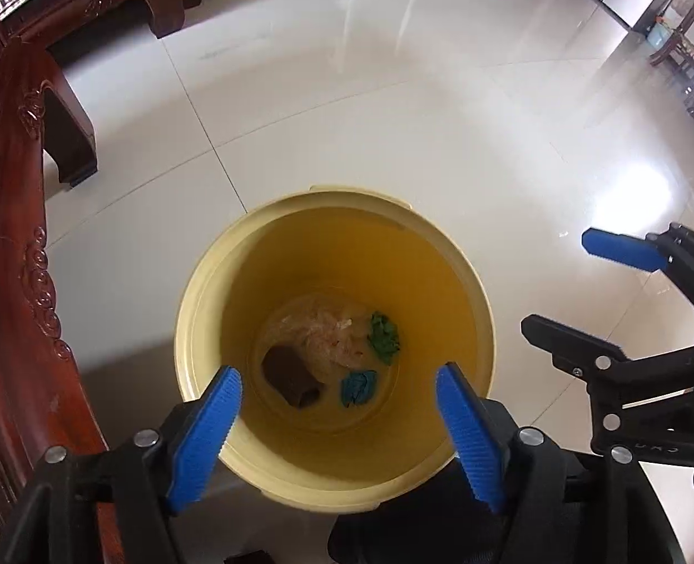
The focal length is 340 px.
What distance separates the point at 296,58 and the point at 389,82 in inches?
9.46

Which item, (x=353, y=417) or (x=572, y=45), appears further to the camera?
(x=572, y=45)

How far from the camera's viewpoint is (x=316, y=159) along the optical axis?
0.635 meters

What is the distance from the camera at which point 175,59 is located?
68.1 cm

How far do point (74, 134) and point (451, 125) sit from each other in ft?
2.672

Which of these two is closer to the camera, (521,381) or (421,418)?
(421,418)

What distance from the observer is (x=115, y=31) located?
27.76 inches

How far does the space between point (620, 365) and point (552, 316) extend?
60.9 cm

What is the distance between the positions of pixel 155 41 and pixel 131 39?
0.120 meters

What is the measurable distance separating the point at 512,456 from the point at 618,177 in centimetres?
115.5

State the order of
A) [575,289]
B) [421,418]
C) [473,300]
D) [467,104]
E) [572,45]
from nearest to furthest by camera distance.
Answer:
[473,300]
[421,418]
[575,289]
[467,104]
[572,45]

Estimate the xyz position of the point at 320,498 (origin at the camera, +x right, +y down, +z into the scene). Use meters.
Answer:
(-0.021, 0.172, 0.232)

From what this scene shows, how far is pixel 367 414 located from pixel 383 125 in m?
0.572

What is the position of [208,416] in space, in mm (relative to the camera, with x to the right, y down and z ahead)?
(-40, 39, 88)

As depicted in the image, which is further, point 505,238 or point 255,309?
point 505,238

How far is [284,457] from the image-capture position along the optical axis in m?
0.316

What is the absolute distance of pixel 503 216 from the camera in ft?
2.176

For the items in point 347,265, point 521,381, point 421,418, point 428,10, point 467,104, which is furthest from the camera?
point 428,10

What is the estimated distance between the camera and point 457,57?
81.4 cm

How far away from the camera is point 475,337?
1.003 feet

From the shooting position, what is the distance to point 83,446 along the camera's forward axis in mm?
190

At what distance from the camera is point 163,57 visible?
2.233 ft

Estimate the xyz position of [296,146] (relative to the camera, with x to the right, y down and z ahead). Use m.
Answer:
(-0.099, -0.271, 0.639)
